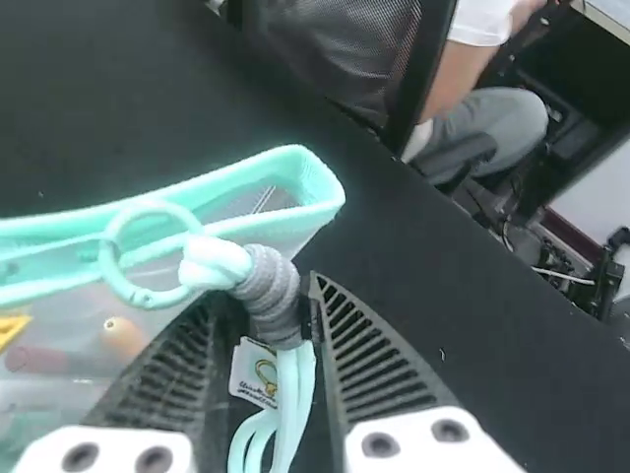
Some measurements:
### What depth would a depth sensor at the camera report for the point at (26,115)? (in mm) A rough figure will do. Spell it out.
Three hundred seventy-one millimetres

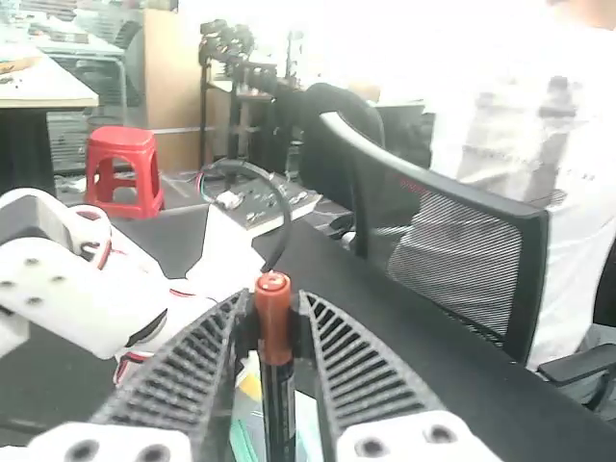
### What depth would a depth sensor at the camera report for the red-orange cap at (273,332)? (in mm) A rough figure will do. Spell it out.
One hundred twenty-eight millimetres

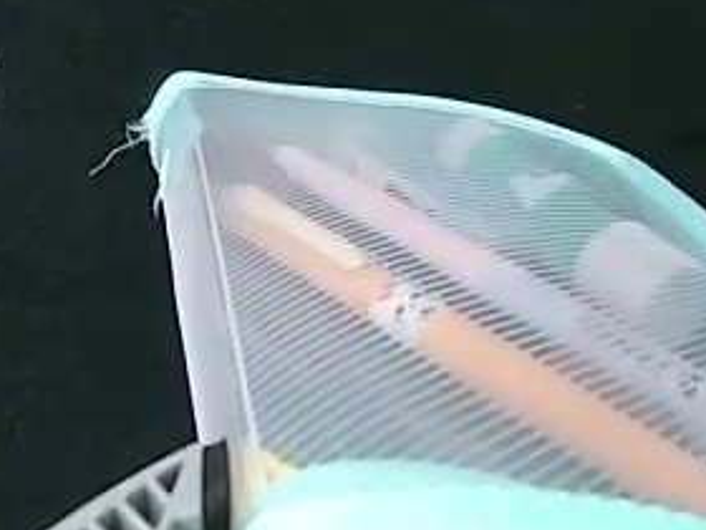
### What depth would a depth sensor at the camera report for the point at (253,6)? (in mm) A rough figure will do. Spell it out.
Three hundred two millimetres

